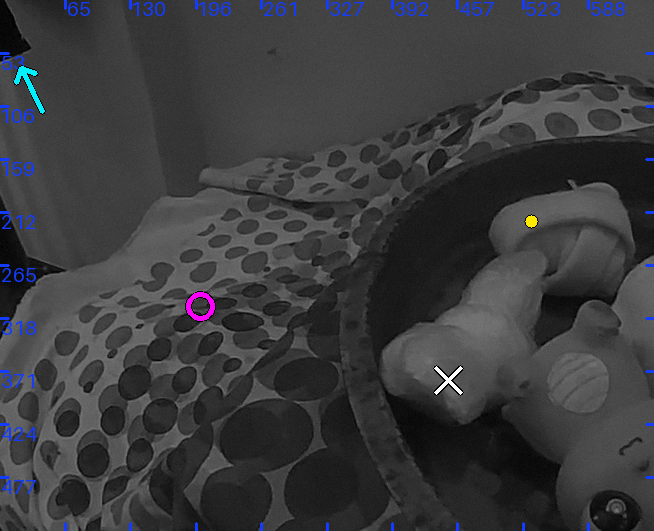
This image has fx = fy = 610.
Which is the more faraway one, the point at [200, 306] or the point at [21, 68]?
The point at [21, 68].

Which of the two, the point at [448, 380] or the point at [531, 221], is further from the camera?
The point at [531, 221].

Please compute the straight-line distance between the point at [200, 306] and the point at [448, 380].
About 11.9 inches.

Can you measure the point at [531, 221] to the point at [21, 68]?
About 42.1 inches.

